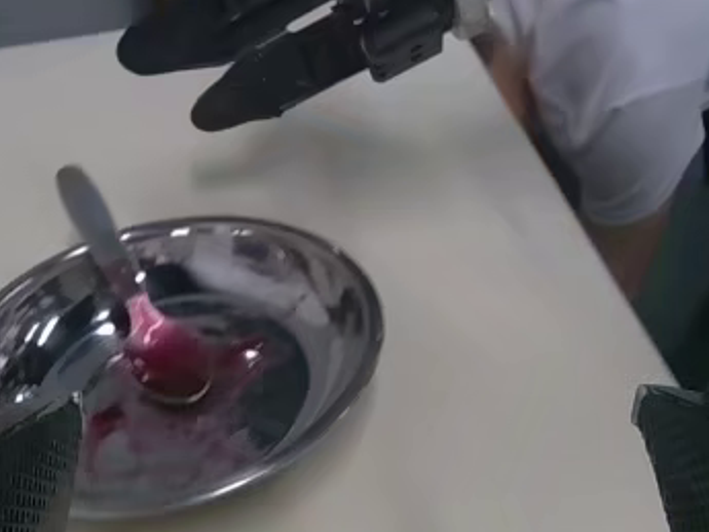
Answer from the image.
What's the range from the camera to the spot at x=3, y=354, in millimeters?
The spot at x=3, y=354 sits about 248 millimeters away.
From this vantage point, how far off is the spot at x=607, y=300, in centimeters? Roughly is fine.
28 centimeters or so.
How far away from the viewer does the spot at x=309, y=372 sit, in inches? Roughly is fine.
I'd estimate 10 inches.
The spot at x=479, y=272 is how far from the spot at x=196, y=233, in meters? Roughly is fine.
~0.10 meters
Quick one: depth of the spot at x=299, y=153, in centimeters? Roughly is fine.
Depth: 38 centimeters.
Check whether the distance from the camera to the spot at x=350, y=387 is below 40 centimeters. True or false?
true
